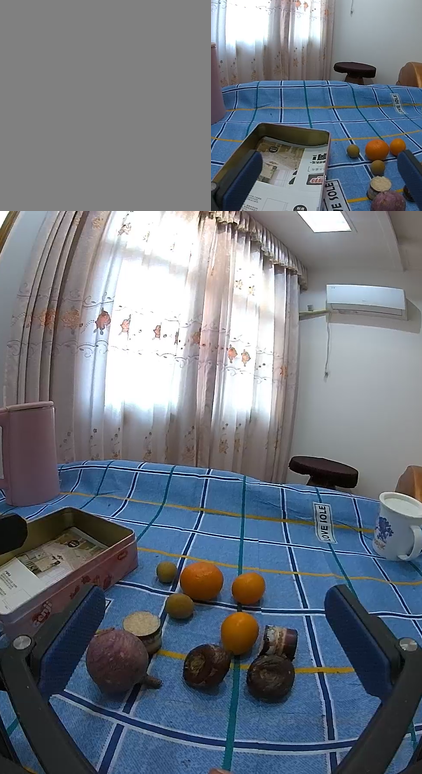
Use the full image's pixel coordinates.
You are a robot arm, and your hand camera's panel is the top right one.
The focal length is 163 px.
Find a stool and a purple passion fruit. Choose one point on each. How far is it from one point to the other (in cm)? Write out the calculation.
Stool: at (354, 72), depth ≈ 214.6 cm
Purple passion fruit: at (387, 208), depth ≈ 15.7 cm
Difference across the image ≈ 62.6 cm
Depth difference = 214.6 - 15.7 = 198.9 cm
Total distance = √(difference across the image² + depth difference²) = √(62.6² + 198.9²) = 208.5 cm
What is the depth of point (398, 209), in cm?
15.5
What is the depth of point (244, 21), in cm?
101.9
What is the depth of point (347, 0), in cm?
227.9
